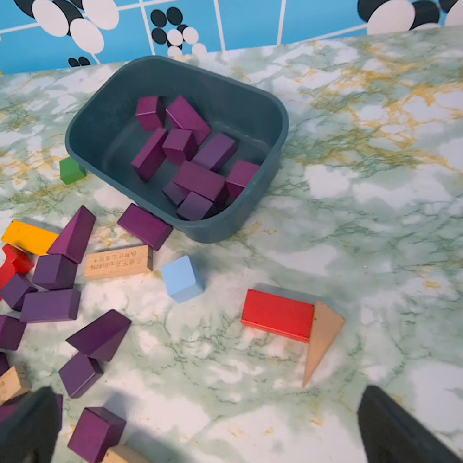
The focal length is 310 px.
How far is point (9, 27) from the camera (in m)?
0.515
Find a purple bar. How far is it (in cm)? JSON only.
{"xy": [150, 229], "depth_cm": 34.3}
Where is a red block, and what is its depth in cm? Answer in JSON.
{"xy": [276, 315], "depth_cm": 27.4}
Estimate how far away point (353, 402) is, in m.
0.247
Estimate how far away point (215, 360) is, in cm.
28.3
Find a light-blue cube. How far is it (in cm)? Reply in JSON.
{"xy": [183, 282], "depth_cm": 29.1}
